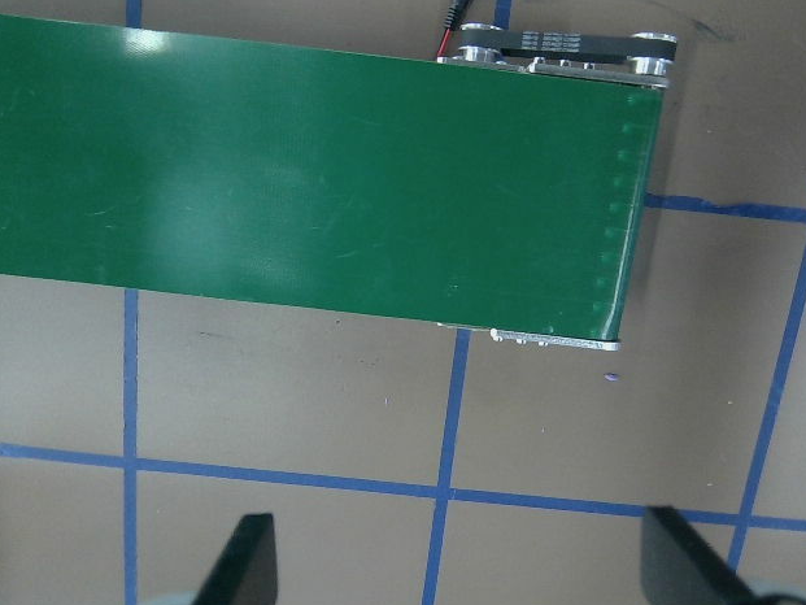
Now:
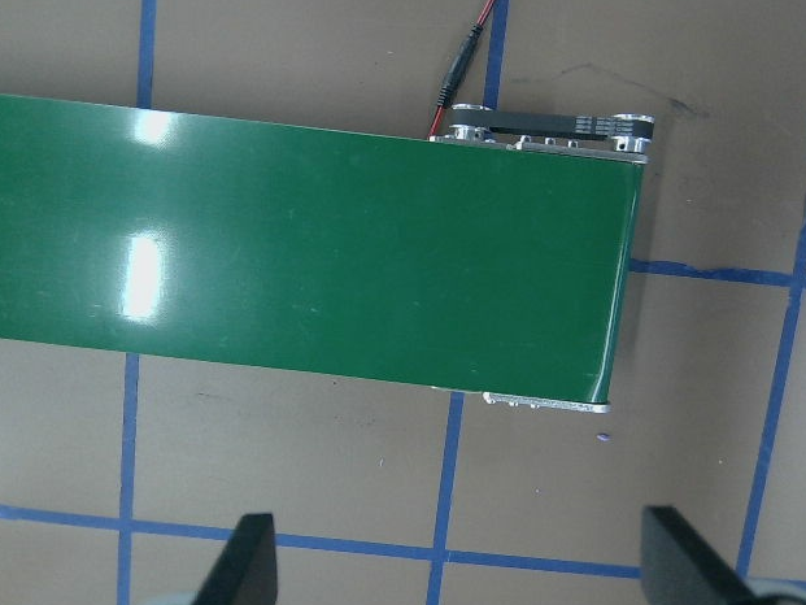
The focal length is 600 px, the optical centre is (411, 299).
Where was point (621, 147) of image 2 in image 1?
[640, 69]
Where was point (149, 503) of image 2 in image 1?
[153, 441]
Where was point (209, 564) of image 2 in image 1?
[215, 501]
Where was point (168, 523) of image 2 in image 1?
[172, 461]
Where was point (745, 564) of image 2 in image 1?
[750, 503]
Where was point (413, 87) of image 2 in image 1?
[420, 8]
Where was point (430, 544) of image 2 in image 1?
[434, 482]
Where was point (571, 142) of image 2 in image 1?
[588, 64]
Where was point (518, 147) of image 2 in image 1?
[531, 69]
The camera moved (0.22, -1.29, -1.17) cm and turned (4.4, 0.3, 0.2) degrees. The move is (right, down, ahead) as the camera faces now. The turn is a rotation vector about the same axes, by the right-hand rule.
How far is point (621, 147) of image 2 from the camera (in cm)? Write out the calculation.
In image 1: (640, 69)
Lens distortion: small
Corrected for the turn = (640, 69) rotated by (-4.4, -0.3, -0.2) degrees = (630, 120)
Parallax in y = 120 - 147 = -27 px
Pixels from centre = 120 - 299 = -179 px
Depth = (focal length · move down - pixels from centre · move ahead) / parallax = (600 · (-1.29) - (-179) · (-1.17)) / (-27) = (-774 - 209.43) / (-27) = -983.43 / (-27) = 36.4 cm
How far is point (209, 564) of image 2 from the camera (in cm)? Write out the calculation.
In image 1: (215, 501)
Lens distortion: small
Corrected for the turn = (215, 501) rotated by (-4.4, -0.3, -0.2) degrees = (206, 555)
Parallax in y = 555 - 564 = -9 px, too small to triangulate
Depth ≈ 47.3 cm
